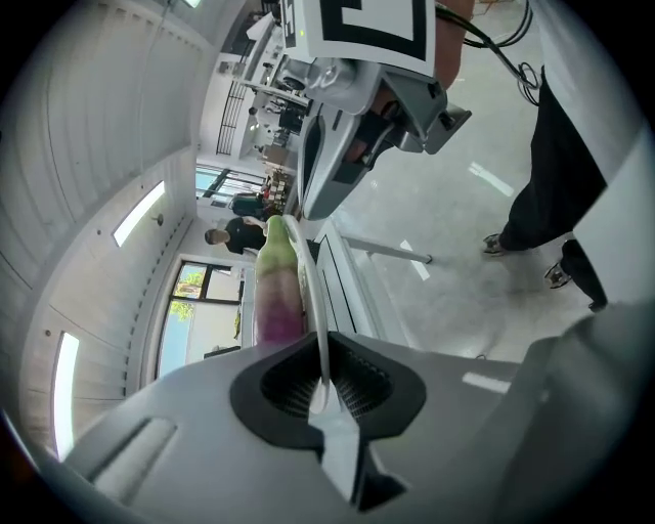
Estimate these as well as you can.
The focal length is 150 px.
Find the distance between the spot at (197, 348) and the spot at (463, 316). Give it in meters. A rough figure will do. ~3.3 m.
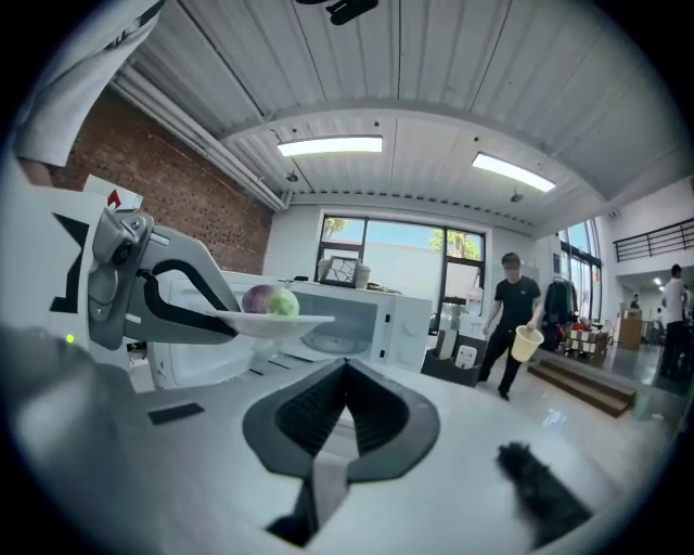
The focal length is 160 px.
Find the distance between the spot at (376, 173) and the spot at (235, 186). Give it in meters. A rough figure will do. ~2.3 m.
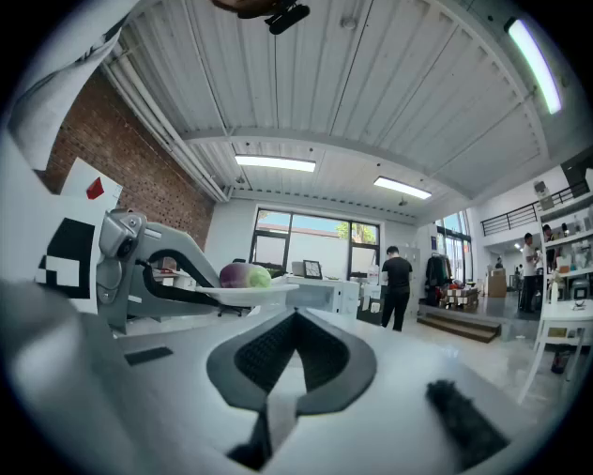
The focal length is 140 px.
Find the distance between the spot at (316, 348) and the spot at (367, 319). Give it in meters. A rough figure will do. ~0.8 m.
